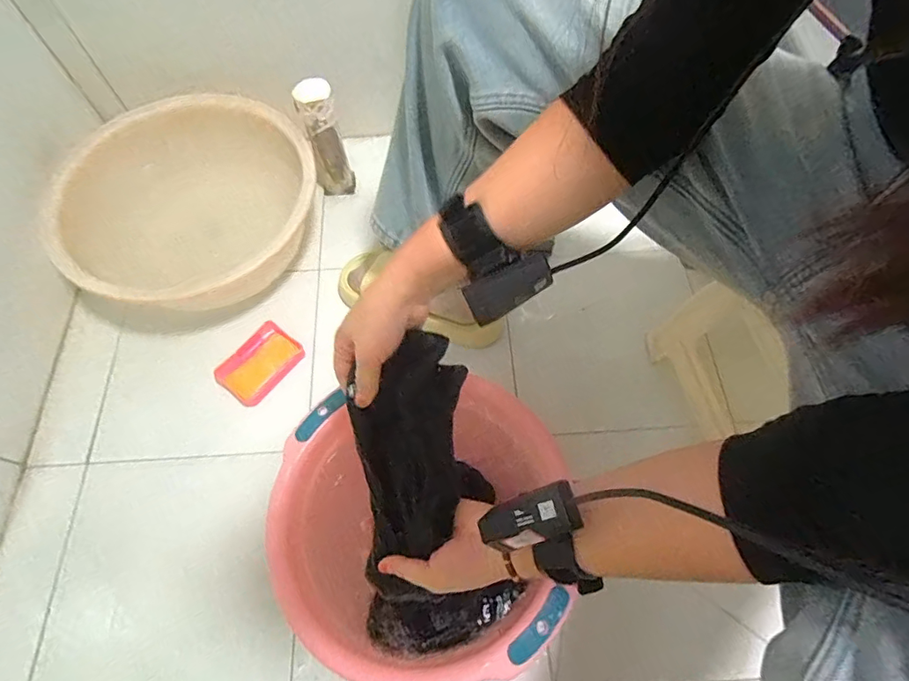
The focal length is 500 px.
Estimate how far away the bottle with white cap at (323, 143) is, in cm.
80.9
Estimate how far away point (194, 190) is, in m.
0.712
